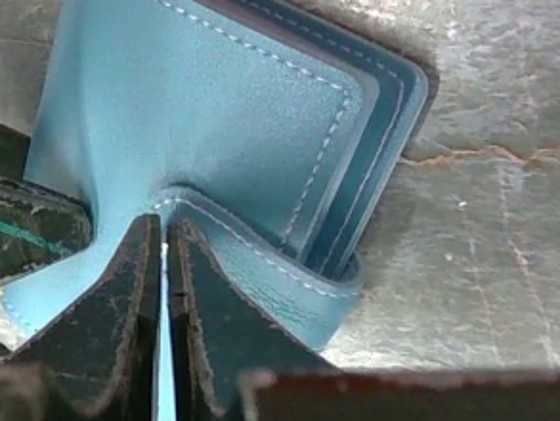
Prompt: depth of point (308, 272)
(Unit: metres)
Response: 0.15 metres

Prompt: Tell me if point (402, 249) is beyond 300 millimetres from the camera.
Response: no

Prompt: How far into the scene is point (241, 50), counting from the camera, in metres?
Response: 0.14 metres

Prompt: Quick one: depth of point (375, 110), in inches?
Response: 5 inches

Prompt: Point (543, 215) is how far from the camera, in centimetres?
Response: 15 centimetres

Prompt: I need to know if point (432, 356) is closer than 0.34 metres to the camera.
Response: yes

